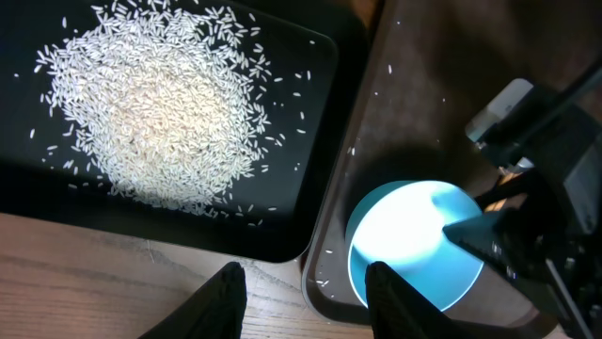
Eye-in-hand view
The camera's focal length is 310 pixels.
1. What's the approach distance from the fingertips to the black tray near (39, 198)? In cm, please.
11.5 cm
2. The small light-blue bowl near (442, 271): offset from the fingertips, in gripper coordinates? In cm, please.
right: 12.8 cm, down: 13.3 cm and forward: 13.8 cm
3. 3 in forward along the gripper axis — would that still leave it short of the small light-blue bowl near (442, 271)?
yes
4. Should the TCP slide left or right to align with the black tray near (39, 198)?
left
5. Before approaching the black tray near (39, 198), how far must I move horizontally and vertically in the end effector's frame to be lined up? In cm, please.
left: 19.0 cm and down: 4.2 cm
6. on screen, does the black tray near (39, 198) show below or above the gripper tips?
above
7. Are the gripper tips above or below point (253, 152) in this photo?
below
